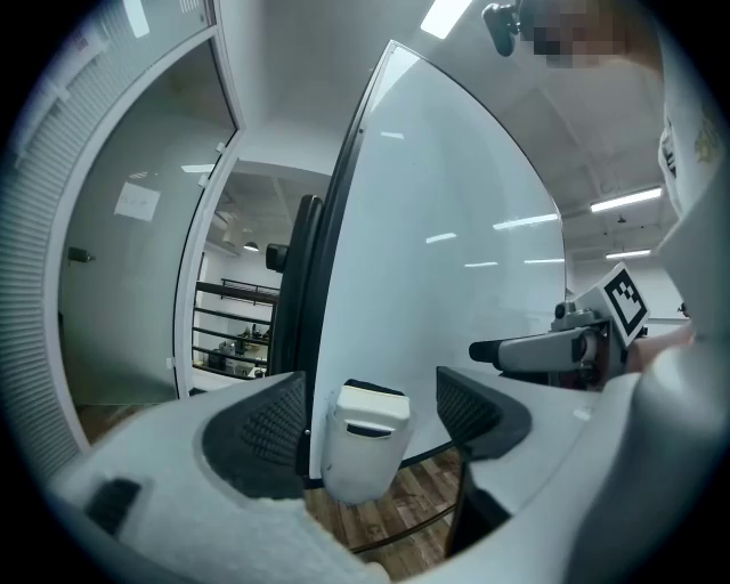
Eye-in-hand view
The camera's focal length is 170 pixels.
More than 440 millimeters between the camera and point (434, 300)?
No.
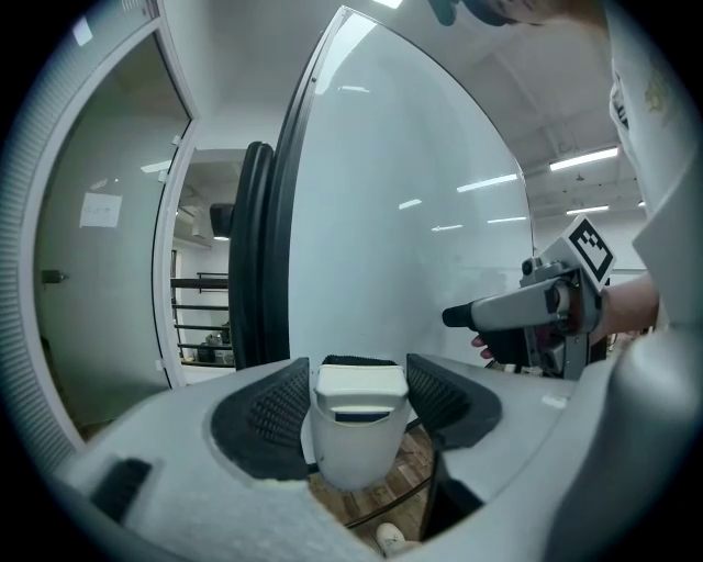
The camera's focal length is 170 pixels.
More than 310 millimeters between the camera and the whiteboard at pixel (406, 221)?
No.
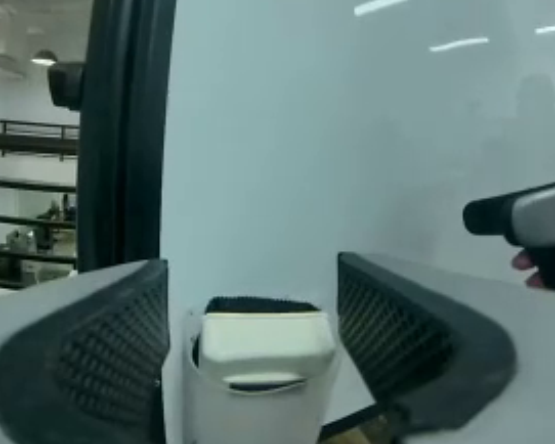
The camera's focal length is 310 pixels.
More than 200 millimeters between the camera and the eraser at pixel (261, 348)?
No.
